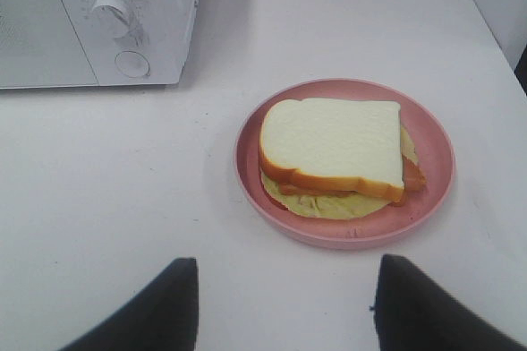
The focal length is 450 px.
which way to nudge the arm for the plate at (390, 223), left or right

For the plate at (390, 223), it's right.

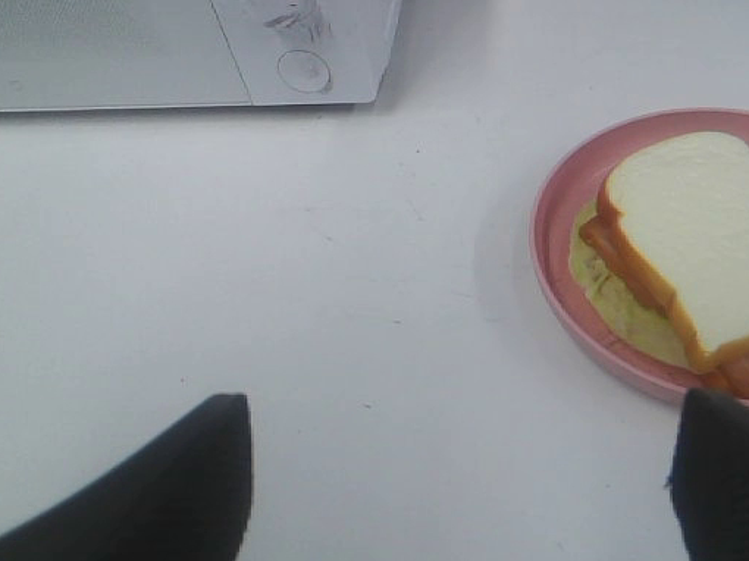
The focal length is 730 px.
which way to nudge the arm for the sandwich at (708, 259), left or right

For the sandwich at (708, 259), it's right.

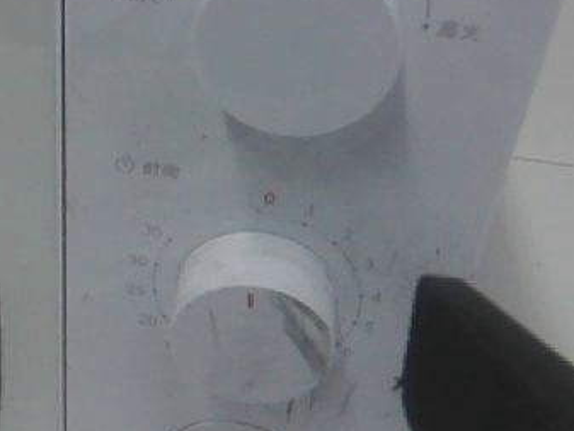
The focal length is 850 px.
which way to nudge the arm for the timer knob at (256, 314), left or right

For the timer knob at (256, 314), it's right.

